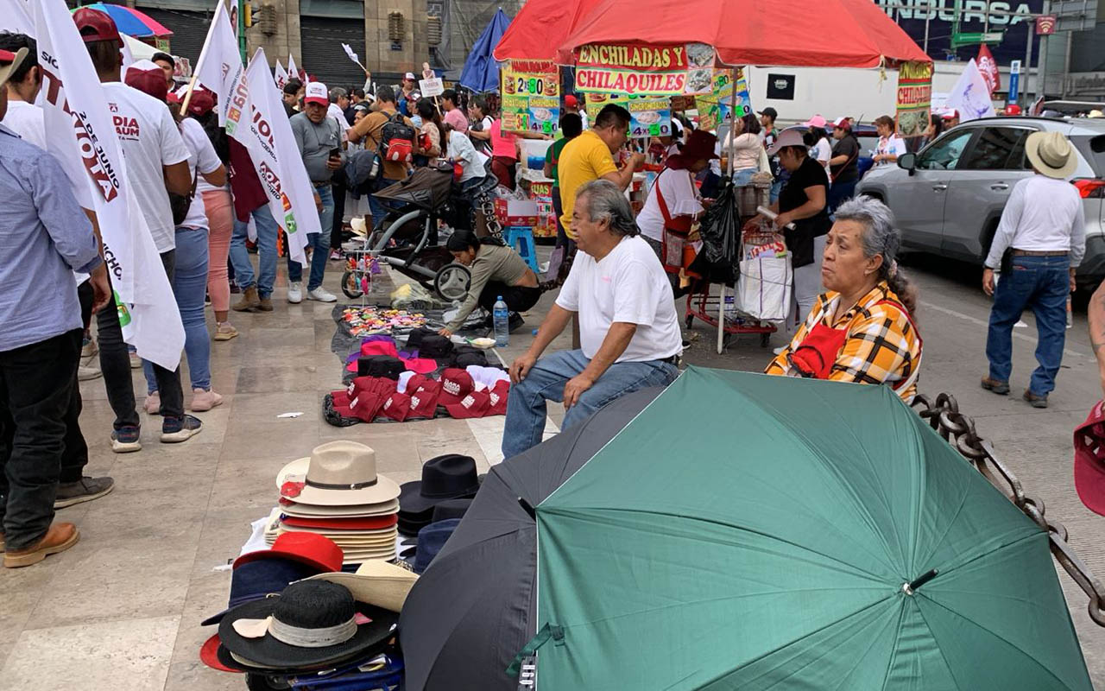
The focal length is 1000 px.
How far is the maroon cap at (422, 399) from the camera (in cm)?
645.7
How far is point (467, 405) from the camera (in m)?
6.523
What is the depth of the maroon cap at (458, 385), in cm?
659.4
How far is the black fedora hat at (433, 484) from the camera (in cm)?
428.1
